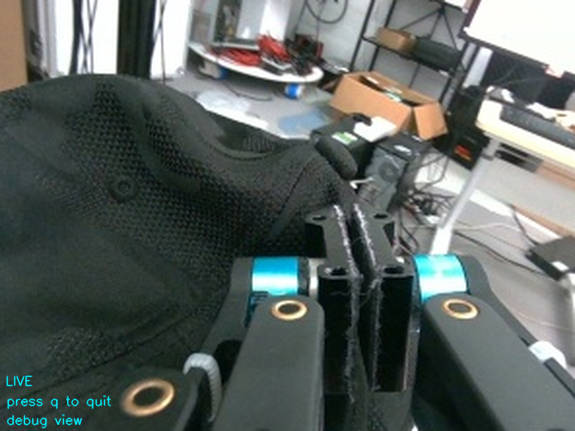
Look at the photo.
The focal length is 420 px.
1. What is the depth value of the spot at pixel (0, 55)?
~1.61 m.
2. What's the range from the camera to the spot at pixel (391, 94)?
~2.51 m.
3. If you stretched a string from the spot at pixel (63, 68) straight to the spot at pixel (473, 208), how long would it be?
~1.95 m.
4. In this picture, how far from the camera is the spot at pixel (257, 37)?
~2.77 m.
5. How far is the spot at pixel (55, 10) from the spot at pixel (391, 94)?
~1.74 m.
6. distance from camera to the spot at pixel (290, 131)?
~2.35 m.
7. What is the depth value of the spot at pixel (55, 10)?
~1.57 m.
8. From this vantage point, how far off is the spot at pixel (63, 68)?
~1.68 m.
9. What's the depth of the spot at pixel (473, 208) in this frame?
~2.11 m.
